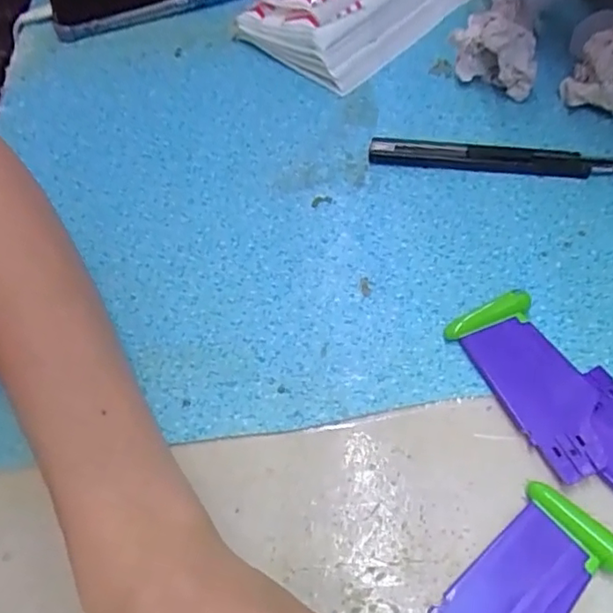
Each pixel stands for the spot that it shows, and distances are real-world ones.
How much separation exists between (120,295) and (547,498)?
22.7 cm

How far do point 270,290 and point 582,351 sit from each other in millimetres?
154

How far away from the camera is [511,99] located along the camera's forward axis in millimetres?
382

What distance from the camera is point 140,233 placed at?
0.346 metres

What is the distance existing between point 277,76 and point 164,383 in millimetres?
234

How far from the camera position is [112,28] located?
461mm

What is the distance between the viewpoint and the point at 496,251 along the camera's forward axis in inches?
12.39

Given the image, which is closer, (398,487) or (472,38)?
(398,487)

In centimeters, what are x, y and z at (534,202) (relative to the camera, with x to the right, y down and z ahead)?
(12.4, -5.6, 32.9)

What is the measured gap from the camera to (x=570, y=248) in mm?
311

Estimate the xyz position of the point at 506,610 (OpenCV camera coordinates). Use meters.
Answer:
(0.074, 0.113, 0.211)

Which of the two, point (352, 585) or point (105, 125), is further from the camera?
point (105, 125)

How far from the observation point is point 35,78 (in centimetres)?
42.9

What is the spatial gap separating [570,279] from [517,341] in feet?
0.168

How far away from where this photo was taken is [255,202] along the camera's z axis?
13.77 inches

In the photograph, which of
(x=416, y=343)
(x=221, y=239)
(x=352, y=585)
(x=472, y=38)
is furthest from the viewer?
(x=472, y=38)

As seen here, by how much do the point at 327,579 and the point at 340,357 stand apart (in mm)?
101

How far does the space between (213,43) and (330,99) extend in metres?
0.105

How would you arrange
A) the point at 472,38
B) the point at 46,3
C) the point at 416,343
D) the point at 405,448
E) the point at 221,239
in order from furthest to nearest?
the point at 46,3 > the point at 472,38 > the point at 221,239 > the point at 416,343 > the point at 405,448

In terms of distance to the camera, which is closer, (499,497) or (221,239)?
(499,497)

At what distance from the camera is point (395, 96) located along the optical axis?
0.388m

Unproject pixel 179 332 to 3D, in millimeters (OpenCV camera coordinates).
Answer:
(-62, 13, 302)

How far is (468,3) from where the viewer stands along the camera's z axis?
438 mm
